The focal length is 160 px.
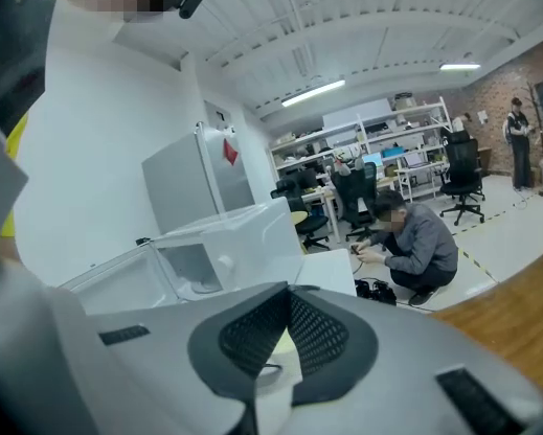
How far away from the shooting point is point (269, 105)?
3.094 metres

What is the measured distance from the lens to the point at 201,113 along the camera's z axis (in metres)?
1.349

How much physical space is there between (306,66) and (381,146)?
236.8cm

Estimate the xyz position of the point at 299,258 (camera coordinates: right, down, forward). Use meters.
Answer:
(0.096, 0.144, 0.532)

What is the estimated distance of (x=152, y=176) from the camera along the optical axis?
2.910 feet

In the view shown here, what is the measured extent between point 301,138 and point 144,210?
288.5cm

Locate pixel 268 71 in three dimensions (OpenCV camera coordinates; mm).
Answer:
(-108, -2387, 1999)

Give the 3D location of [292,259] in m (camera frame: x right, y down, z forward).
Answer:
(0.063, 0.131, 0.477)

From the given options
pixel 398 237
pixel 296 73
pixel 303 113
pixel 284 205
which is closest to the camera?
pixel 284 205

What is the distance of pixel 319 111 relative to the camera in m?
3.007

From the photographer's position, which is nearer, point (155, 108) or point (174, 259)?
point (174, 259)

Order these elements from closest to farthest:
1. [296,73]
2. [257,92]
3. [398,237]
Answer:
[398,237] < [296,73] < [257,92]

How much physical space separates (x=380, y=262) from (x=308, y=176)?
2.224 metres

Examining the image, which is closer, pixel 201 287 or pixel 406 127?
pixel 201 287

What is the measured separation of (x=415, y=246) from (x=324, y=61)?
3067 millimetres

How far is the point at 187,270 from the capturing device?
0.567m

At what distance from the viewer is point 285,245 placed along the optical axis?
1.475 feet

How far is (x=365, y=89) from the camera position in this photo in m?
2.475

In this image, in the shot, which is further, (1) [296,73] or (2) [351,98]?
(2) [351,98]

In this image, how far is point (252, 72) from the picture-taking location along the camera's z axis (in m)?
1.954

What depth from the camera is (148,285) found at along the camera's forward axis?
0.444m

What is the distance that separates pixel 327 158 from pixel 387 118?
174.2 cm

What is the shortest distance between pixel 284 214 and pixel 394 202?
760 mm
